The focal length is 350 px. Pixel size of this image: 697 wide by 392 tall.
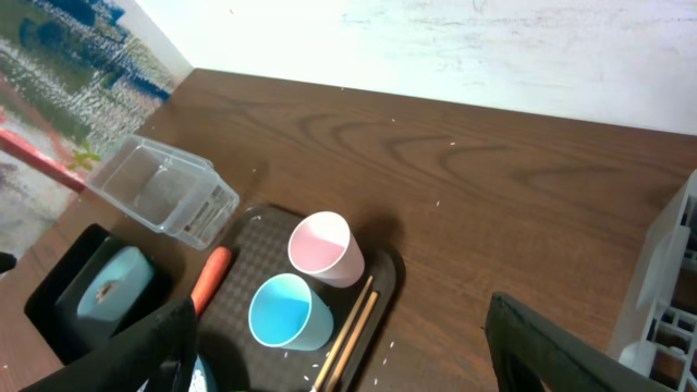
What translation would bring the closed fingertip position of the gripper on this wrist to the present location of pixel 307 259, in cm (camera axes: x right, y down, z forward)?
(-4.3, 4.2, 31.9)

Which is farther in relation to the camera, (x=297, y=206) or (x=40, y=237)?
(x=40, y=237)

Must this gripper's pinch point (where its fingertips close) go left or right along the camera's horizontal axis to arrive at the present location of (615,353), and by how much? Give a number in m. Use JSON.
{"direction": "right", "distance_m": 0.221}

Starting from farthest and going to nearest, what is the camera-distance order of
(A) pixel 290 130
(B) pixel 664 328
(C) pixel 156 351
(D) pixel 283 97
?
(D) pixel 283 97
(A) pixel 290 130
(B) pixel 664 328
(C) pixel 156 351

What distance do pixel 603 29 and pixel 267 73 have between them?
2.111ft

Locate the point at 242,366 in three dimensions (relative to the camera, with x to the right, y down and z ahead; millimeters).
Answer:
(-131, 220, 448)

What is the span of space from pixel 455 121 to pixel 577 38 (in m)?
0.19

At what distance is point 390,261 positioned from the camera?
1.453 feet

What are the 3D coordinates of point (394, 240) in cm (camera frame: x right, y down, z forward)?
(6.5, 6.0, 46.5)

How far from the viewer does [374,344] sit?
0.40 metres

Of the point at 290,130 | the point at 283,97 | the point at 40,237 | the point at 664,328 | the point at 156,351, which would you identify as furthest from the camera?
the point at 40,237

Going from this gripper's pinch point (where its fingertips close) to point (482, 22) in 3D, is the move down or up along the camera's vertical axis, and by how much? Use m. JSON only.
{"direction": "up", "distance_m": 0.239}

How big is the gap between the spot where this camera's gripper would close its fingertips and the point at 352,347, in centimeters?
34.0

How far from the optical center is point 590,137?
43.6 centimetres

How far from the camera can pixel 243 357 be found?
0.45 meters

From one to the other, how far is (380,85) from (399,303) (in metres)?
0.38

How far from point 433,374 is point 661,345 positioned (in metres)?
0.20

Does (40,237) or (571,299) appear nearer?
(571,299)

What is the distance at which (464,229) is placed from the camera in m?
0.44

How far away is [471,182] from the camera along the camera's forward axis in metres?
0.47

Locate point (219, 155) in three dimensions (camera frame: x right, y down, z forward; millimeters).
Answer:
(-257, -80, 723)

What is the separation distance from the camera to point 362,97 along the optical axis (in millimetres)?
647

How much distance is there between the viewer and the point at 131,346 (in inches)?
2.77

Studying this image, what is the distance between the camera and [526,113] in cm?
49.1

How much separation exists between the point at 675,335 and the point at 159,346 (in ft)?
1.31

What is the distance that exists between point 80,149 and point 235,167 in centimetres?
50.2

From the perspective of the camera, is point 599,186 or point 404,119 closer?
point 599,186
